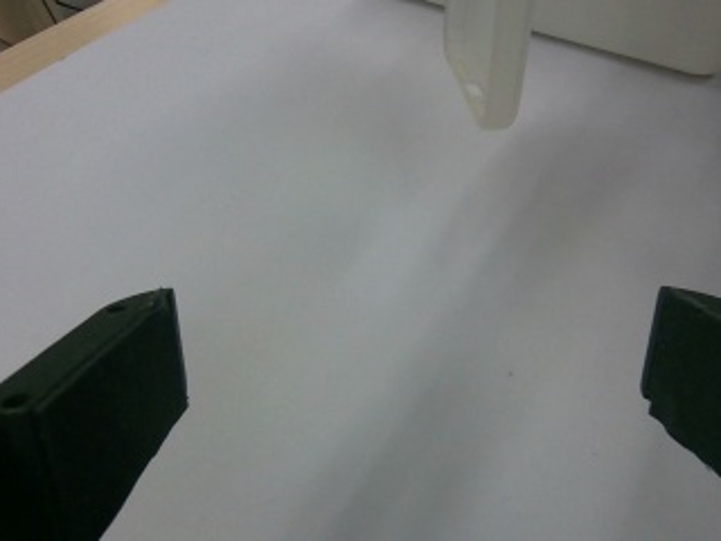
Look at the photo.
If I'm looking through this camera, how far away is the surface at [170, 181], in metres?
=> 0.264 metres.
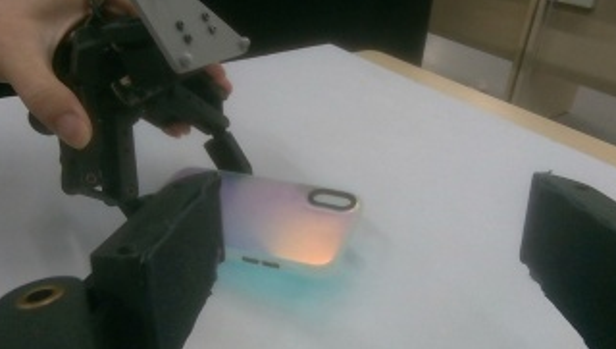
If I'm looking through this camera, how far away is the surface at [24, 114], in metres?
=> 0.454 metres.
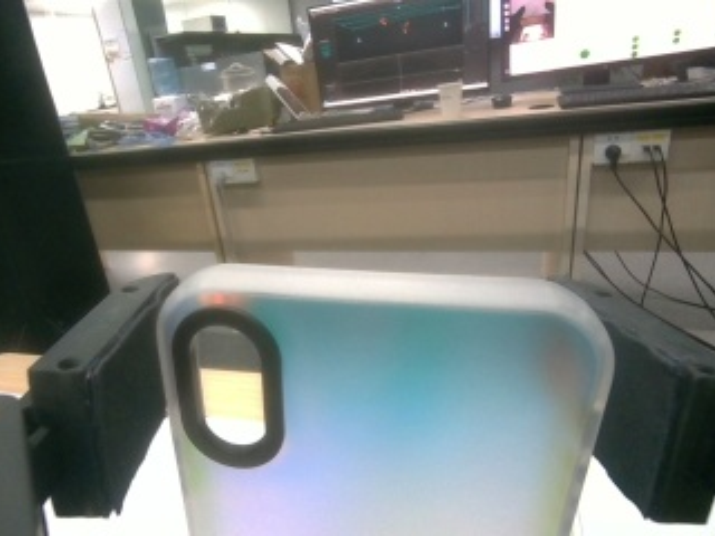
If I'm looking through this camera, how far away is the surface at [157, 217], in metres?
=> 1.794 metres.
